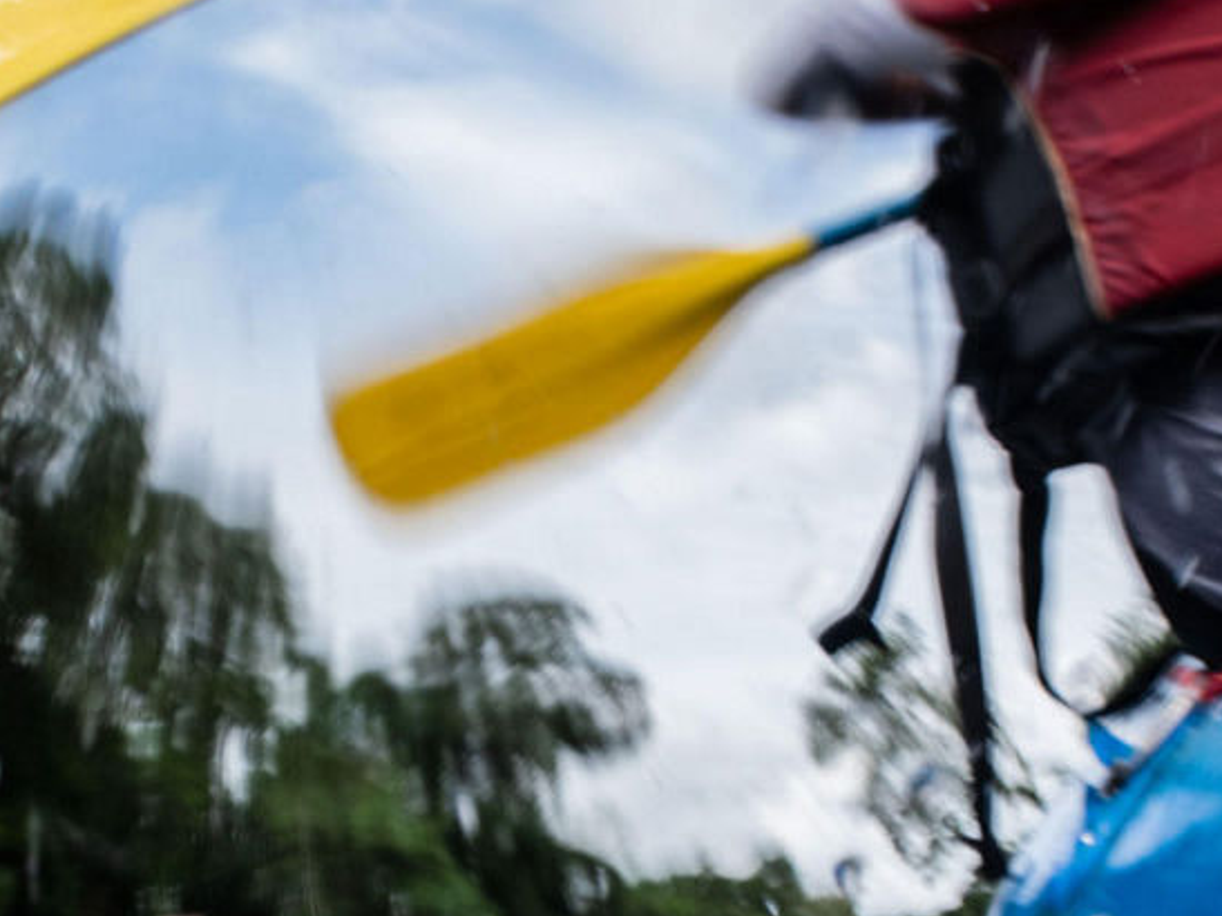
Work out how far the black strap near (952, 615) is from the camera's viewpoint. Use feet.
5.4 ft.

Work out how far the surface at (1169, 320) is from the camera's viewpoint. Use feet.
4.2 ft.

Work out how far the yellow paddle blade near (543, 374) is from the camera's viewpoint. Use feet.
6.2 ft.

